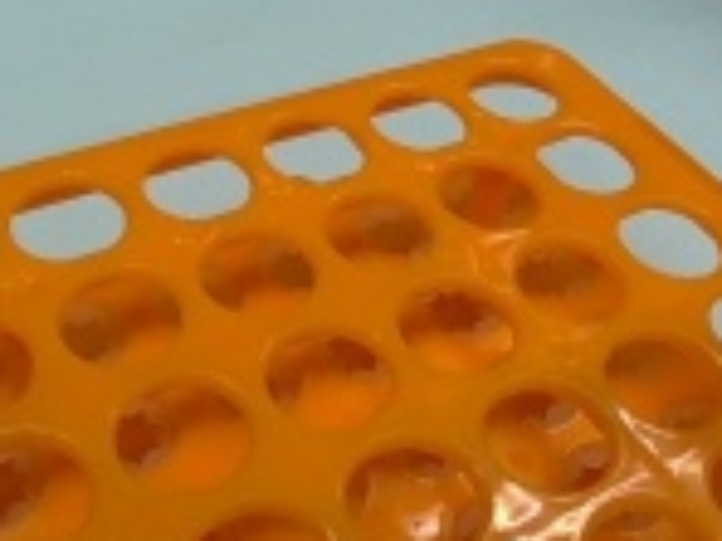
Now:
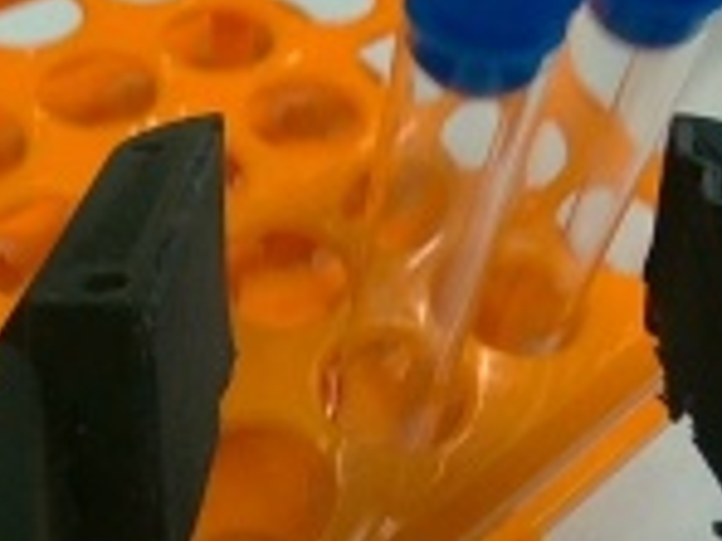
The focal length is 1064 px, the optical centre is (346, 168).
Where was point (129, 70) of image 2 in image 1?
[404, 215]
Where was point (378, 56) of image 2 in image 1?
[633, 228]
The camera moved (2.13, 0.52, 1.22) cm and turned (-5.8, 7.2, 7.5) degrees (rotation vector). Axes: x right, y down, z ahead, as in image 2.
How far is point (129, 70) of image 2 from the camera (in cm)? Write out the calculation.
In image 1: (404, 215)
Lens distortion: small
Without the rotation = (404, 215) rotated by (5.8, -7.2, -7.5) degrees = (269, 108)
Parallax in x = 269 − 129 = 140 px
Pixels from centre = 269 − 346 = -77 px
Depth = (focal length × move right − pixels from centre × move ahead) ÷ parallax = (1064 × 2.13 − (-77) × 1.22) ÷ 140 = (2266.32 − (-93.94)) ÷ 140 = 2360.26 ÷ 140 = 16.9 cm
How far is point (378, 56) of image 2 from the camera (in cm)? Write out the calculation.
In image 1: (633, 228)
Lens distortion: small
Without the rotation = (633, 228) rotated by (5.8, -7.2, -7.5) degrees = (492, 92)
Parallax in x = 492 − 378 = 114 px
Pixels from centre = 492 − 346 = 146 px
Depth = (focal length × move right − pixels from centre × move ahead) ÷ parallax = (1064 × 2.13 − 146 × 1.22) ÷ 114 = (2266.32 − 178.12) ÷ 114 = 2088.2 ÷ 114 = 18.3 cm
